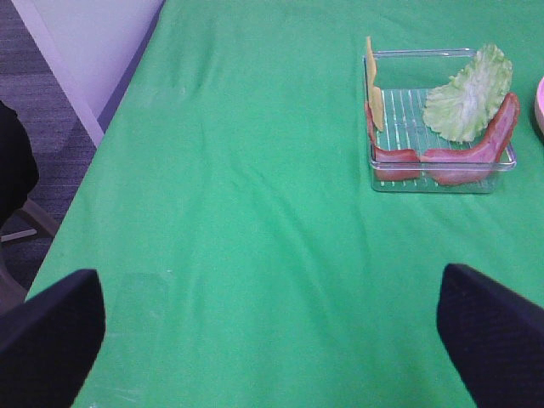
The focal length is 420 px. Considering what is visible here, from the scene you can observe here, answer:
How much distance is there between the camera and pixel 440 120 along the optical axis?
49.2 cm

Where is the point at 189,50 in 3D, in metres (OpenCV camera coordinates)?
(-0.124, -0.208, 0.649)

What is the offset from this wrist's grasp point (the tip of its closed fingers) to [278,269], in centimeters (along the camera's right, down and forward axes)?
(0.8, 4.8, 27.5)

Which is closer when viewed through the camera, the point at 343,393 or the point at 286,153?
the point at 343,393

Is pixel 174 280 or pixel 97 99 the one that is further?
pixel 97 99

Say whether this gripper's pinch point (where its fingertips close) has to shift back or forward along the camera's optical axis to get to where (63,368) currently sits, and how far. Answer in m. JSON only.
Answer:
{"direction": "back", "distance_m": 0.022}

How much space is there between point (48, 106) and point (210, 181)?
1.364 m

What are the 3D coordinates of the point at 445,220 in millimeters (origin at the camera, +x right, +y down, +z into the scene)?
(173, 35, 416)

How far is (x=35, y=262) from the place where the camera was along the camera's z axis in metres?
1.044

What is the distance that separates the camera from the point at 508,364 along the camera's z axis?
91 millimetres

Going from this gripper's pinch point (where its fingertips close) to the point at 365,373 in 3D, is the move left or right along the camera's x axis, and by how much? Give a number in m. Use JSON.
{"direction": "right", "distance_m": 0.074}

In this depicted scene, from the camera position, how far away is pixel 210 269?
15.83 inches

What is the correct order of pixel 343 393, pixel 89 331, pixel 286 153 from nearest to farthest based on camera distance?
pixel 89 331 < pixel 343 393 < pixel 286 153

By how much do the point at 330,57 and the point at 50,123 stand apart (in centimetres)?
125.3

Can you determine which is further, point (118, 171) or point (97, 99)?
point (97, 99)

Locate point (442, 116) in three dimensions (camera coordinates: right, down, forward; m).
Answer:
(0.201, -0.080, 0.492)

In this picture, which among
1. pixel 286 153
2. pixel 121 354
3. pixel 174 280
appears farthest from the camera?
pixel 286 153

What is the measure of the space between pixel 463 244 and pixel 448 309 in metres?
0.312

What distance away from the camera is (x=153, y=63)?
0.633 meters

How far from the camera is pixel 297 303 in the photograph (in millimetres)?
373

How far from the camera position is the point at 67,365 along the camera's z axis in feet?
0.331

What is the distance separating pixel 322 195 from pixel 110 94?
1.240 ft

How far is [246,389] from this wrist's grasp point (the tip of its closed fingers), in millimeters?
248

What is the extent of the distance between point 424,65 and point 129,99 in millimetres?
396

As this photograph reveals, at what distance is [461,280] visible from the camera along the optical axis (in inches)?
4.27

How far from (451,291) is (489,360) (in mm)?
20

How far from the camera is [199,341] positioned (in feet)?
1.179
